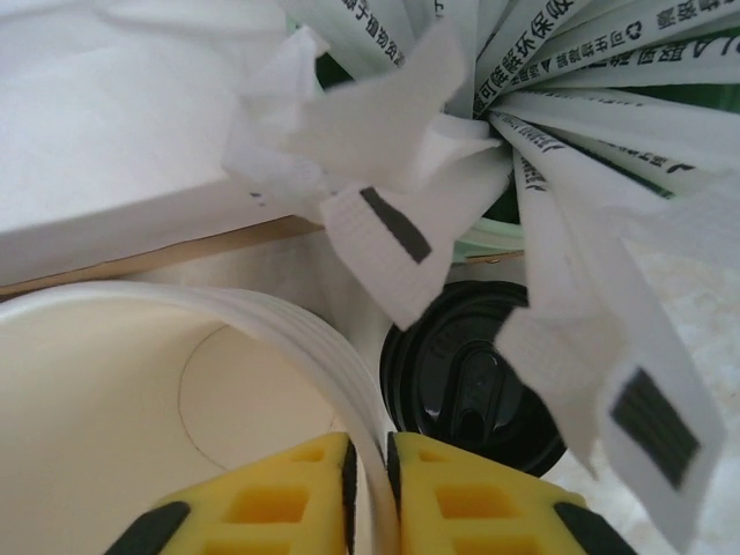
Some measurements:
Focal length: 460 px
Measured from the camera, the closer of the spot at (202, 383) and the spot at (565, 157) is the spot at (565, 157).
Of the spot at (34, 453) and the spot at (57, 250), the one with the larger depth is the spot at (57, 250).
From where the picture was taken, the spot at (436, 345) is about 20.8 cm away.
The spot at (28, 47) sits 22.5 cm from the camera.
Seen from the camera, the spot at (434, 487) lies at a depth of 6.9 cm.
The direct distance between the spot at (202, 383) and the spot at (34, 453) works out to 5.8 cm.
